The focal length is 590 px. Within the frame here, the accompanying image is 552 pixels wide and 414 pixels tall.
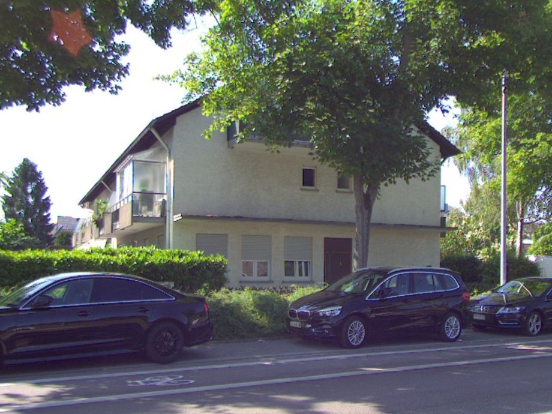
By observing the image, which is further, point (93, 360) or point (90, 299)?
point (90, 299)

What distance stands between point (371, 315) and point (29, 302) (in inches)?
267

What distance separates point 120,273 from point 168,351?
6.73m

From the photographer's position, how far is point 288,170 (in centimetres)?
2381

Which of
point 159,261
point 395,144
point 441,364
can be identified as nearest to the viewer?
point 441,364

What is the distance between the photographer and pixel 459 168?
34329mm

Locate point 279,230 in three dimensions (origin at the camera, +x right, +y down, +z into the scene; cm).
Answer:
(11, 90, 2344)

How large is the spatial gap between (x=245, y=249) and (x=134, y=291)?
41.0ft

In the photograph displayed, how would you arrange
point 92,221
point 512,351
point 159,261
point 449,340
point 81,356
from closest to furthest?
point 81,356
point 512,351
point 449,340
point 159,261
point 92,221

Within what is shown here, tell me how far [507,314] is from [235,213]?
404 inches

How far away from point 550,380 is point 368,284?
21.7 ft

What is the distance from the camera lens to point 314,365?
8915 millimetres

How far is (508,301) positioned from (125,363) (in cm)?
1008

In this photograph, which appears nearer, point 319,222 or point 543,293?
point 543,293

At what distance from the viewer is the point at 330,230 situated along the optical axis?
79.8 feet

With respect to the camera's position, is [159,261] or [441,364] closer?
[441,364]

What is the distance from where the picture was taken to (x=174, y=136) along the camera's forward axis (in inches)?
868

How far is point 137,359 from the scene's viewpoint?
9.53 meters

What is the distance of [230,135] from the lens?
888 inches

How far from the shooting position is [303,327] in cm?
1205

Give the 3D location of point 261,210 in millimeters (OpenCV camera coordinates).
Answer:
(-573, 162, 23147)

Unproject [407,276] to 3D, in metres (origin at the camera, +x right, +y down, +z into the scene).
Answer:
(2.89, 1.49, 13.04)

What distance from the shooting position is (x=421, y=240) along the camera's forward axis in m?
26.1
